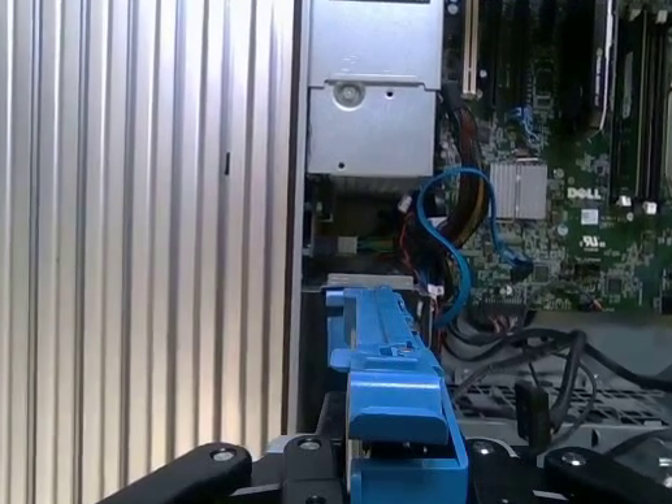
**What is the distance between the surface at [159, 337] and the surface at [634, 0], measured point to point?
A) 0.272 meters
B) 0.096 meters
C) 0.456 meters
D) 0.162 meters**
C) 0.456 meters

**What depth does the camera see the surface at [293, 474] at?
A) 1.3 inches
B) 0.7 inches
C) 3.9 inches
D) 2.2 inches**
C) 3.9 inches

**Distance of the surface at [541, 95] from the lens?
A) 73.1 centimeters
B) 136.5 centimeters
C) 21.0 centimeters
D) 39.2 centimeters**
D) 39.2 centimeters

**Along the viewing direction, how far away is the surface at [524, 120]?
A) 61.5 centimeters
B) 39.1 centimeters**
B) 39.1 centimeters

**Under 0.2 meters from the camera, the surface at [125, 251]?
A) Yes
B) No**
B) No

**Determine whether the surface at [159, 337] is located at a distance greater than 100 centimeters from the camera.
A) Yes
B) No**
B) No

